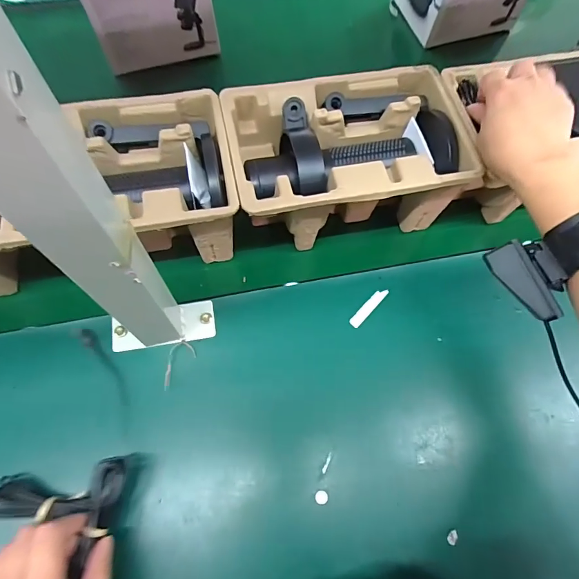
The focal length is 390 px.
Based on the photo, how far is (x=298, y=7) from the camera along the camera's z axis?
695 mm

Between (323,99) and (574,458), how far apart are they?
415mm

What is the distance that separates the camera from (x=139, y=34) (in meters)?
0.501

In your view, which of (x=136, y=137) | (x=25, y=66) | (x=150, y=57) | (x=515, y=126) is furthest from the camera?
(x=150, y=57)

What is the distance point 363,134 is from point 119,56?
0.357 meters

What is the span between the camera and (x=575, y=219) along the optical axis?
11.16 inches

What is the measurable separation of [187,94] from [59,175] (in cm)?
26.4

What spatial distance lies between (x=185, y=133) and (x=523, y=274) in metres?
0.318

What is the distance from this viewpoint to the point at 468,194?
0.467 metres

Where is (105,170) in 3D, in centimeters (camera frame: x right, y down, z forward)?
(-17.0, -11.0, 36.2)

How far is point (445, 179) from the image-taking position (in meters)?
0.356

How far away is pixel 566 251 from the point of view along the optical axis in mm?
291

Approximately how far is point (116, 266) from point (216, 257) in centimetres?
18.3

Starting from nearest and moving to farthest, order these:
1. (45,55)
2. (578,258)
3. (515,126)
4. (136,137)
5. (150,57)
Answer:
1. (578,258)
2. (515,126)
3. (136,137)
4. (45,55)
5. (150,57)

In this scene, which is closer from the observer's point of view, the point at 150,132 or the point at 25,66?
the point at 25,66

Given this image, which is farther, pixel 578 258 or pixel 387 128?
pixel 387 128

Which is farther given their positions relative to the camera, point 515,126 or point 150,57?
point 150,57

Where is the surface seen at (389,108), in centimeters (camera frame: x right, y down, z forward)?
(10.1, -18.2, 39.9)

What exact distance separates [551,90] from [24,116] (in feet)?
1.270

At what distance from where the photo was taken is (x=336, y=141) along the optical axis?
0.408 m

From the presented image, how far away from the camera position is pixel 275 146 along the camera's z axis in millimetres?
427

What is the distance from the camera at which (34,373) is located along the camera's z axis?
1.347ft

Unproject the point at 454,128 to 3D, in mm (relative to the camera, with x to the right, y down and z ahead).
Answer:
(161, -156, 386)
